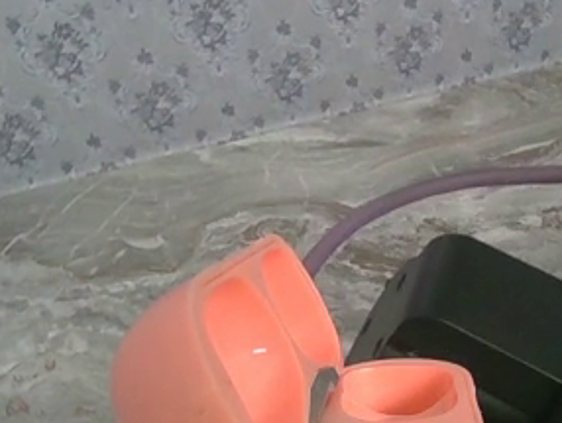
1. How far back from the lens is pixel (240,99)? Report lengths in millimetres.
697 mm
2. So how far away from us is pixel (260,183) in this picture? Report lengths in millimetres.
639 mm
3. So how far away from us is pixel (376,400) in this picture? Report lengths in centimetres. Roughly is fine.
9 cm
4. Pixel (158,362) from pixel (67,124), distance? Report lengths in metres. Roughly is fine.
0.63 m
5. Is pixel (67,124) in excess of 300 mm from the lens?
yes
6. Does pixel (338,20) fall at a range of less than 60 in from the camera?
yes
